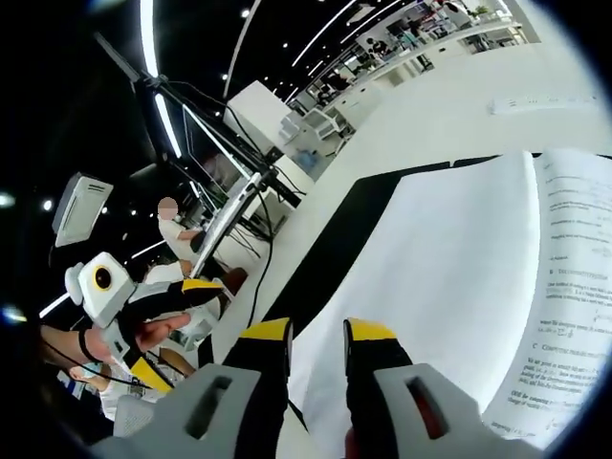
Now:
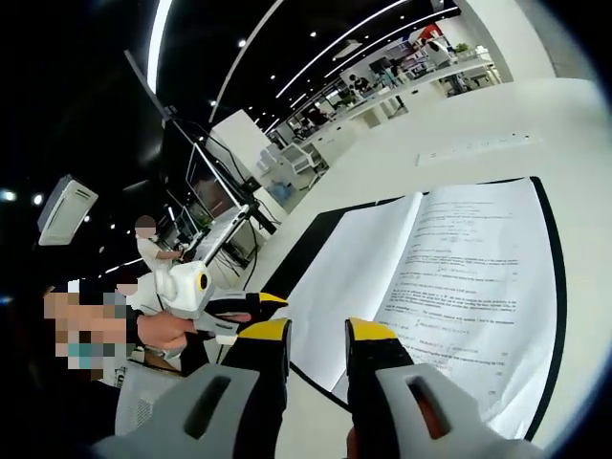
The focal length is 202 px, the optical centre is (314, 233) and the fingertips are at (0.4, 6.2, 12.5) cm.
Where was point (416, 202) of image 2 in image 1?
[528, 165]
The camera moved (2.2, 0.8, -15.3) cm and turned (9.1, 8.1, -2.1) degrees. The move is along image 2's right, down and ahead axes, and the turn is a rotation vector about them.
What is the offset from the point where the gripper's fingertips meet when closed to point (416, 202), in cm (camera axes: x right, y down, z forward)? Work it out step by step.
Same point in image 1: (528, 165)
Lens distortion: too large to triangulate
Depth by eye: about 27.8 cm
Right of the camera: about 15.6 cm
Down from the camera: about -4.8 cm
From the fingertips = (right, down, depth) - fingertips = (15.6, -4.8, 27.8) - (0.4, 6.2, 12.5) = (15.2, -11.0, 15.3) cm
If I closed now, would that point be between the fingertips? no
